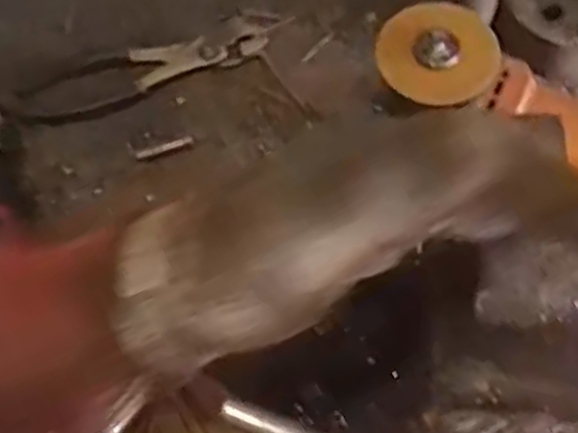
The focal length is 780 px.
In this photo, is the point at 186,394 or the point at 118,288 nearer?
the point at 118,288

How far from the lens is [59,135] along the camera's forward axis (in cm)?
60.9

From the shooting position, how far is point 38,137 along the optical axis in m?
0.610

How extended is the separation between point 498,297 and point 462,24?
238 mm

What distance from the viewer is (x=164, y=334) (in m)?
0.269

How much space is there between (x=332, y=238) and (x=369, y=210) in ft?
0.044

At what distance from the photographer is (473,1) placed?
1.779ft

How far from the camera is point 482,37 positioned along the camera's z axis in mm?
518

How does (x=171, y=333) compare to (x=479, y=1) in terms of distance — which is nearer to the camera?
(x=171, y=333)

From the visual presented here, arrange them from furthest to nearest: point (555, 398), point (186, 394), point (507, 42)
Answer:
1. point (507, 42)
2. point (186, 394)
3. point (555, 398)

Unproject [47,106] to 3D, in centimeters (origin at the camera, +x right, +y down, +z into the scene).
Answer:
(-19.1, -8.7, 62.2)

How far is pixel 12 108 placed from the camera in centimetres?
61.6

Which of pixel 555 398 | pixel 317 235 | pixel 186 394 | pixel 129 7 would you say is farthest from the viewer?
pixel 129 7

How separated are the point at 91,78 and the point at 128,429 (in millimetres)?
285

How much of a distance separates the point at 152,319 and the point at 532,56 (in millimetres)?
419

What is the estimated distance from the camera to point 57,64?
24.83 inches

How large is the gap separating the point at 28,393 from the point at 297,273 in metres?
0.131

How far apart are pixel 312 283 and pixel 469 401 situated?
0.373ft

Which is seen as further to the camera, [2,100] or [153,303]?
[2,100]

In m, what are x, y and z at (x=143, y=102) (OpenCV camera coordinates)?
(-0.113, -0.089, 0.611)

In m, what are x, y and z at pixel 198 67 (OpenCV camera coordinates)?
(-0.071, -0.117, 0.613)

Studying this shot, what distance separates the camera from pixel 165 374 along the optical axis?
0.300 metres

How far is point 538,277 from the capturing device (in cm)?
34.5
